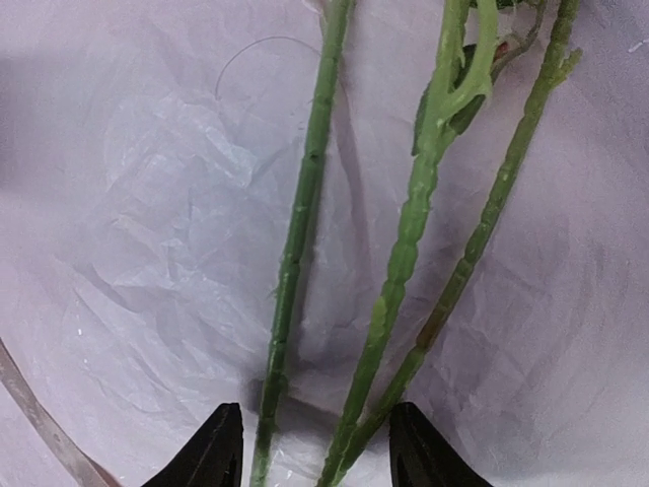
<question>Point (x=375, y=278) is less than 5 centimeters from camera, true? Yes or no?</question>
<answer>no</answer>
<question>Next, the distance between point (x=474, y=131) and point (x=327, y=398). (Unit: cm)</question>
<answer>8.6 centimeters</answer>
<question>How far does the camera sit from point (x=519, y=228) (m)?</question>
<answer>0.084 meters</answer>
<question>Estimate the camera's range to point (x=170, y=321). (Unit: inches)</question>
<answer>3.9 inches</answer>
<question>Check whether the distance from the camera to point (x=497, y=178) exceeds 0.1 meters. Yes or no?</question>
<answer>no</answer>
